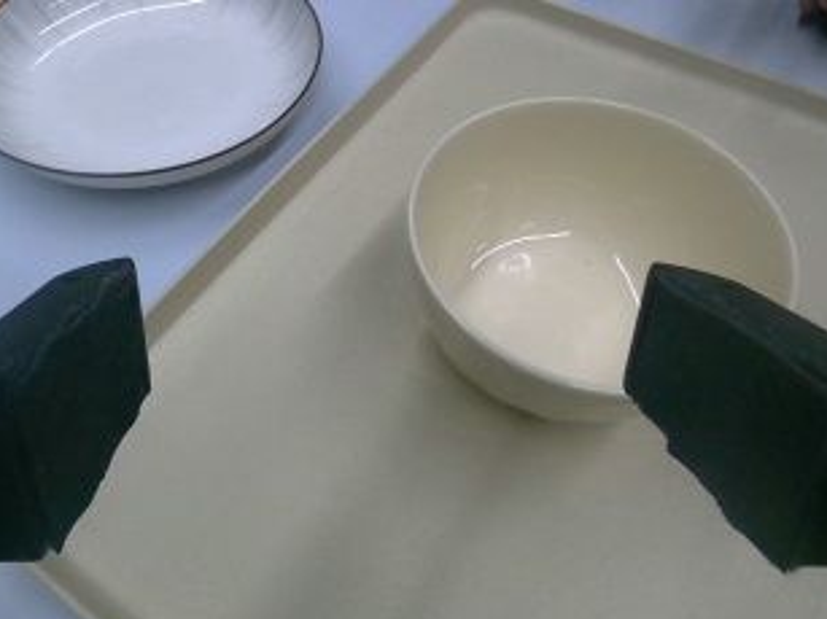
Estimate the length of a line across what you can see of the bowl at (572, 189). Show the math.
Physical size ≈ 12.1 cm
Edge pixels: (440, 341), (721, 150)
Size in the image = √((721 - 440)² + (341 - 150)²) = 340 px
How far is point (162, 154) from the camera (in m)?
0.288
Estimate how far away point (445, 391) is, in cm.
22.6
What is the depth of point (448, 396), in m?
0.226
